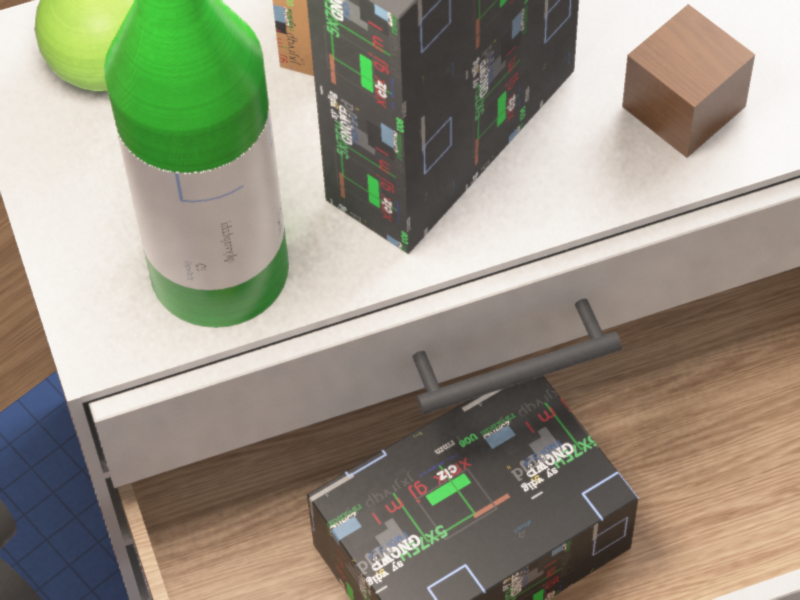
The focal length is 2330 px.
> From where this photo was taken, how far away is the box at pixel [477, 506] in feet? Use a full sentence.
In camera coordinates, the box at pixel [477, 506] has a depth of 4.3 ft.
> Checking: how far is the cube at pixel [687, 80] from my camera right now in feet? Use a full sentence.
Seen from the camera, the cube at pixel [687, 80] lies at a depth of 4.1 ft.
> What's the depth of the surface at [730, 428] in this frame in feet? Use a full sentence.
From the viewpoint of this photo, the surface at [730, 428] is 4.6 ft away.
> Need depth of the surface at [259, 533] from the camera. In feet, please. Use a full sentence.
From the viewpoint of this photo, the surface at [259, 533] is 4.5 ft away.
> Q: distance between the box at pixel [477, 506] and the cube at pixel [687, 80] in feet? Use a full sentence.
Measured in 3D, the distance from the box at pixel [477, 506] to the cube at pixel [687, 80] is 0.9 ft.
